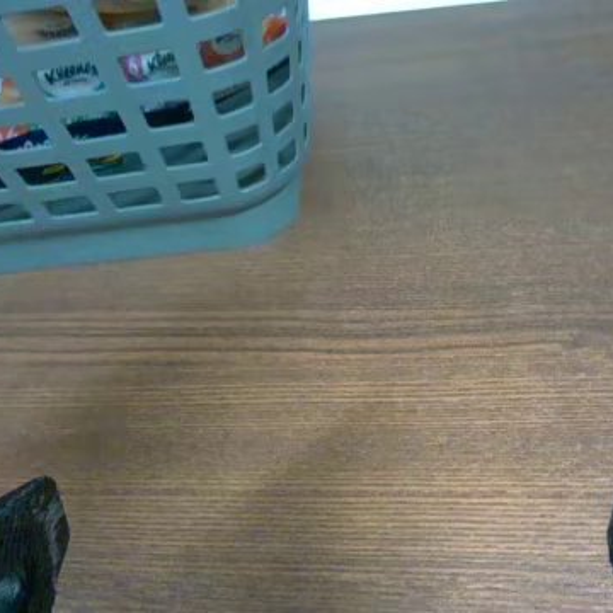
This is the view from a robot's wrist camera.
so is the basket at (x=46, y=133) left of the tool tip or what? yes
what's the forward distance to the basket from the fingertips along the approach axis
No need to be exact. roughly 190 mm
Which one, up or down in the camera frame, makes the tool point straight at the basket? up
